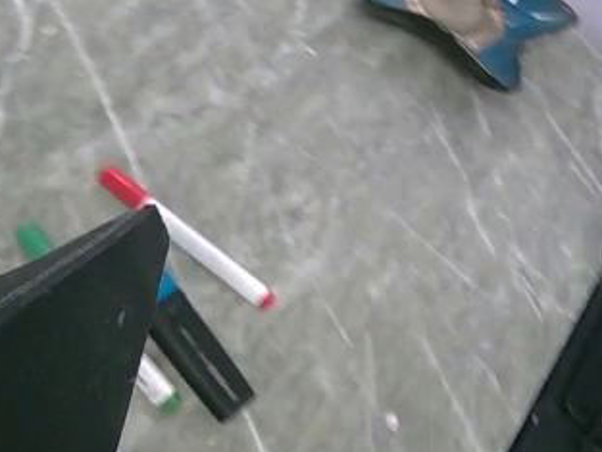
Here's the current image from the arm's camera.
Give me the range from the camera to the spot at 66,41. about 18.8 inches
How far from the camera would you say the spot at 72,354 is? about 4.6 inches
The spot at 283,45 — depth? about 21.3 inches
